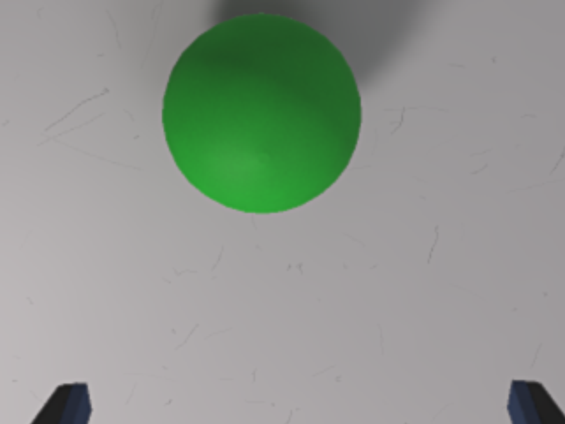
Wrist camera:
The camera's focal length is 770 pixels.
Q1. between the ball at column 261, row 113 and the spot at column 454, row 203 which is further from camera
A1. spot at column 454, row 203

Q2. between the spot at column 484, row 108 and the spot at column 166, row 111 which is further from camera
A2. spot at column 484, row 108

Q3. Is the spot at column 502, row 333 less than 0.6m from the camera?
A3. yes

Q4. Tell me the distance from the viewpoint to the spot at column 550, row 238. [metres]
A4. 0.279

